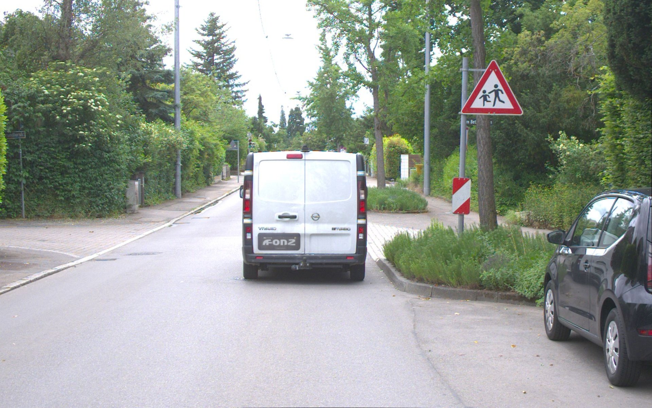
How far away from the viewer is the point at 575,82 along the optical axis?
41.6m

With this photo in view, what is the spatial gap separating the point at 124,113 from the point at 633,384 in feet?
96.7

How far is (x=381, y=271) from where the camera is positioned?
19323mm

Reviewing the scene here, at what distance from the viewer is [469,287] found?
49.4 feet

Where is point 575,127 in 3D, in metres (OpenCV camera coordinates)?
(8.42, -2.41, 39.02)

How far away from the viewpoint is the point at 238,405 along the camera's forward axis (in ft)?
25.8

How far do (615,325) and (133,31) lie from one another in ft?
100

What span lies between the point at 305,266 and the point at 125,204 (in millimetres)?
21662

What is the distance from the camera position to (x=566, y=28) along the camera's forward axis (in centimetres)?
4043

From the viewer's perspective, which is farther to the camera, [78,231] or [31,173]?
[31,173]

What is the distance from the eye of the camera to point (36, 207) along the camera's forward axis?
34191mm

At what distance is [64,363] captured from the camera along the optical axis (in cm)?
978

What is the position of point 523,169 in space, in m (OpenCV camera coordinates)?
(7.00, -1.06, 40.88)

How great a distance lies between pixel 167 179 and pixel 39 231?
18.0 meters

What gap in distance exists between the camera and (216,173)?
7111cm

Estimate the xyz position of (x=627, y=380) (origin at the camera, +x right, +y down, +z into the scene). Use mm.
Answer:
(2221, 1312, 8507)

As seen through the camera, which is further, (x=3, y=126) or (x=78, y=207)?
(x=78, y=207)

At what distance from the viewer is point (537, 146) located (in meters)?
39.0

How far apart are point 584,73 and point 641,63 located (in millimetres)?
20955

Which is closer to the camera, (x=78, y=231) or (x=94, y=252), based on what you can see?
(x=94, y=252)

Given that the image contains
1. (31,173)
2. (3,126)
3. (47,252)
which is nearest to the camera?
(3,126)

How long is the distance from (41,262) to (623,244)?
1417cm

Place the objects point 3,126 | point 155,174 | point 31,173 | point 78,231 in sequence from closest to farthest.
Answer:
point 3,126 < point 78,231 < point 31,173 < point 155,174
